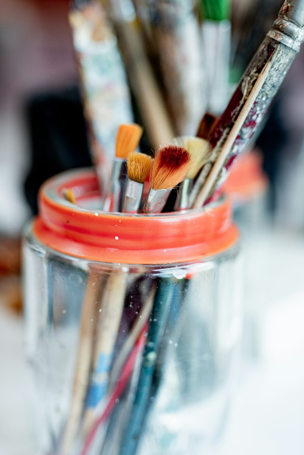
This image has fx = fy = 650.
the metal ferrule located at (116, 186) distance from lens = 26.7 centimeters
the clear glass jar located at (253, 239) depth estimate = 42.8 centimeters
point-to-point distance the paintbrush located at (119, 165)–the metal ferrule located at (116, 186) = 1.0 centimeters
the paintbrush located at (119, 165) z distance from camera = 26.3 centimeters
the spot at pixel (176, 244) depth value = 25.5 centimeters
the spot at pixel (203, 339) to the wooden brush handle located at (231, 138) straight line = 8.6 centimeters
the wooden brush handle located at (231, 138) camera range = 24.8 centimeters
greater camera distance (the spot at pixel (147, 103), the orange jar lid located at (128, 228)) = the spot at pixel (147, 103)
